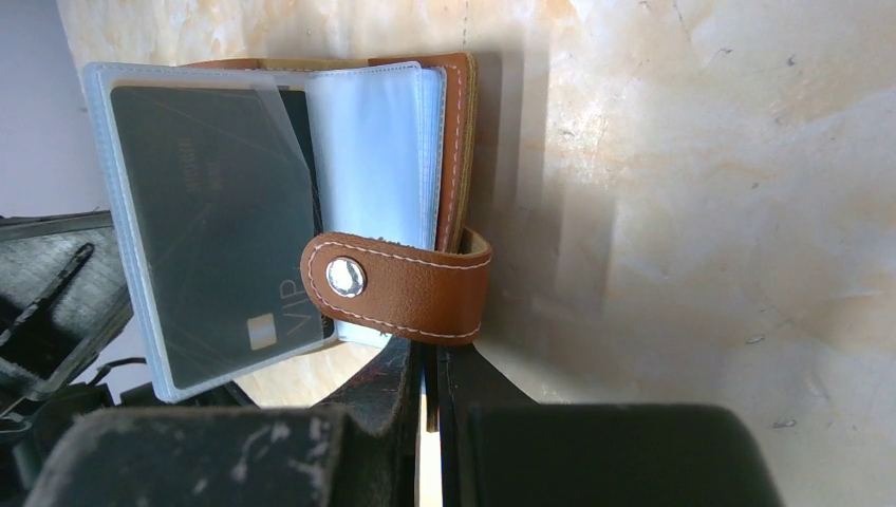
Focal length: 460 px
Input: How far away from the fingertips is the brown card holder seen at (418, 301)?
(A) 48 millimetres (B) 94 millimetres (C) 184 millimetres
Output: A
